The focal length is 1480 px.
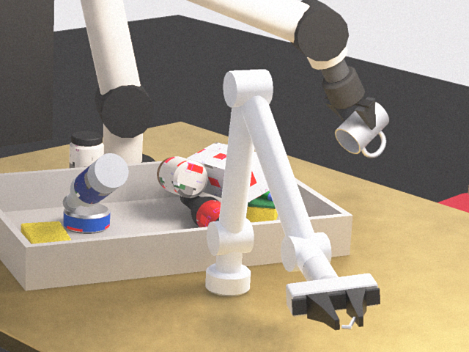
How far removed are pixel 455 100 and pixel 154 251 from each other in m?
5.053

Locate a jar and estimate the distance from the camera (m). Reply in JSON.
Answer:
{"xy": [182, 177], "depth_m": 2.733}

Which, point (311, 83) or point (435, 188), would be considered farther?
point (311, 83)

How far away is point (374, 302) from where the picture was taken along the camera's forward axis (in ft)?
7.029

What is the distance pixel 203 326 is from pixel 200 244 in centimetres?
24.4

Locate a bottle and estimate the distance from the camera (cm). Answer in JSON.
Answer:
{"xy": [97, 182], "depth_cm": 248.9}

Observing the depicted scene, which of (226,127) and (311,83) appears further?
(311,83)

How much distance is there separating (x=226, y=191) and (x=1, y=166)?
82.8cm

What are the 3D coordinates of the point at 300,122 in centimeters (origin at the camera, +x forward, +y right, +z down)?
(680.7, 30.5, -24.7)

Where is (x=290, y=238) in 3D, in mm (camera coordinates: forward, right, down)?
(2291, 87, 97)

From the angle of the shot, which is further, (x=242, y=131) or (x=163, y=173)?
(x=163, y=173)

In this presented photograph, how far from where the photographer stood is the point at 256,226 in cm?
256.0

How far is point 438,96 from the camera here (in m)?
7.423

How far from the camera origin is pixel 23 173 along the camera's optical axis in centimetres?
277.5

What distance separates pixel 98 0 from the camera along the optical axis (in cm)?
288.6

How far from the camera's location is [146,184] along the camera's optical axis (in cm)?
288.4

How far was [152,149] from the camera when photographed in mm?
3242

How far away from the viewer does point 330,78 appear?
302.8 cm

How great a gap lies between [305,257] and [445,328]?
27.5 cm
